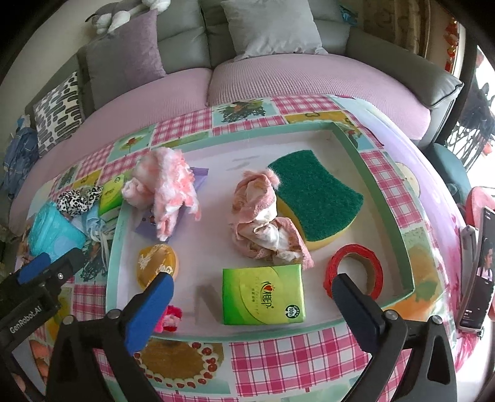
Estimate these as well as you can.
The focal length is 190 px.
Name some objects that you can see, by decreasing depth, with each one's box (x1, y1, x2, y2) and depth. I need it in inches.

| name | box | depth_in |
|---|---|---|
| purple plastic packet | [135, 167, 209, 243] | 7.7 |
| white shallow tray | [106, 130, 414, 342] | 7.3 |
| yellow round container | [136, 244, 178, 290] | 6.6 |
| green sponge | [269, 150, 364, 250] | 6.2 |
| pink fluffy cloth | [230, 169, 314, 269] | 5.7 |
| pink fluffy cloth | [122, 147, 201, 242] | 5.7 |
| red tape roll | [323, 244, 383, 300] | 5.7 |
| pink fluffy cloth | [154, 305, 183, 333] | 5.3 |
| green tissue pack | [222, 264, 305, 325] | 5.3 |

